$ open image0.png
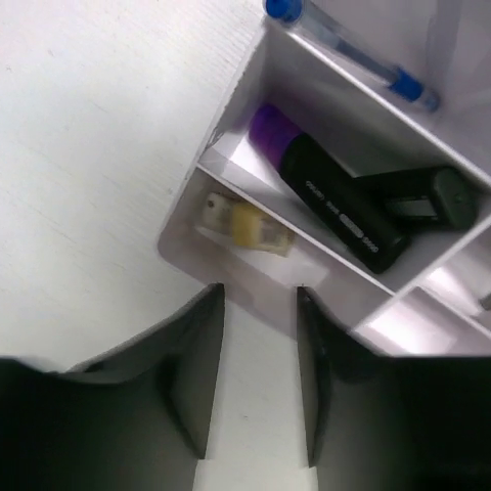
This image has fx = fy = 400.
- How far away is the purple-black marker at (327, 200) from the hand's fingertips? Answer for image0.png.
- 0.060 m
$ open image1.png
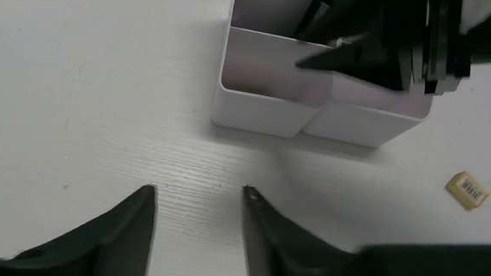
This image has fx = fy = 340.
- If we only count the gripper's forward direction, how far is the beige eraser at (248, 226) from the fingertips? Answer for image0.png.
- 0.066 m
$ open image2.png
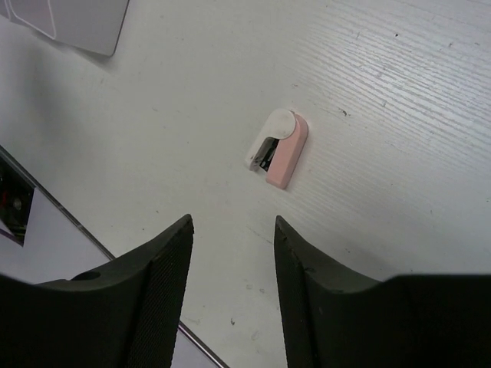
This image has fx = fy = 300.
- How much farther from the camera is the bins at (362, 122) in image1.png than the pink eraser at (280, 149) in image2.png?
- 0.054 m
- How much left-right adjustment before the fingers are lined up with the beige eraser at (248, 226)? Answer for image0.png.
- 0.008 m to the left
